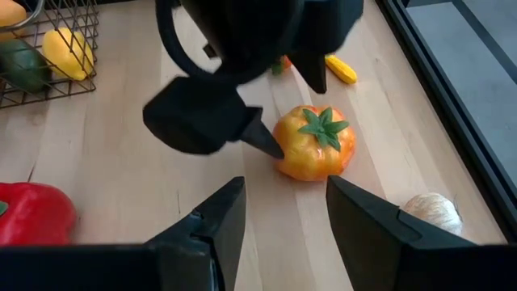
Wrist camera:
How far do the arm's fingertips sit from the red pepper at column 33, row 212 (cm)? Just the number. 21.1
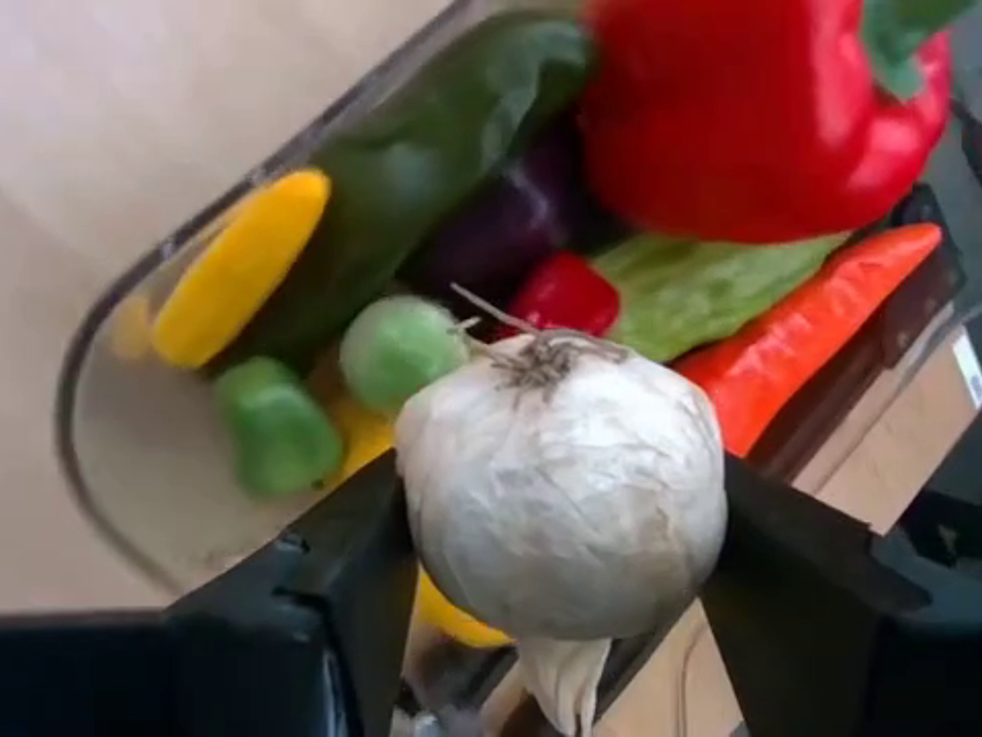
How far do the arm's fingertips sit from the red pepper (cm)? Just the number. 8.2
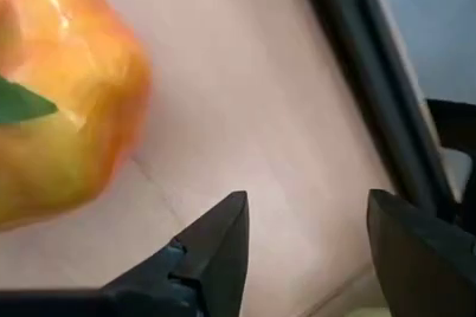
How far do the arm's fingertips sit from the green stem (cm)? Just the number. 7.8
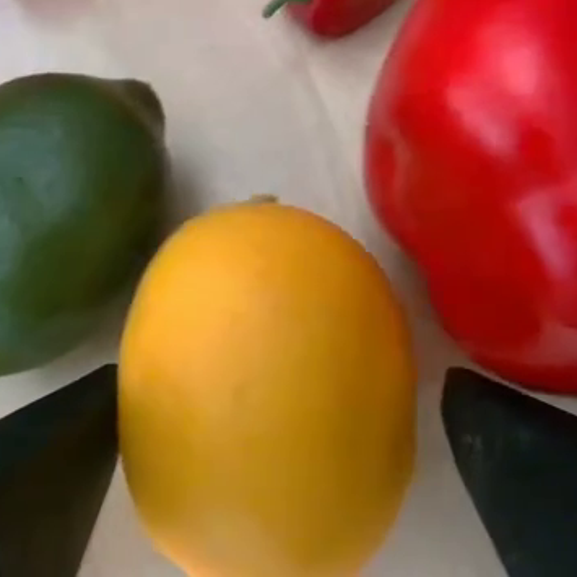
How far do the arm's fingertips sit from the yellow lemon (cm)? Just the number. 3.0
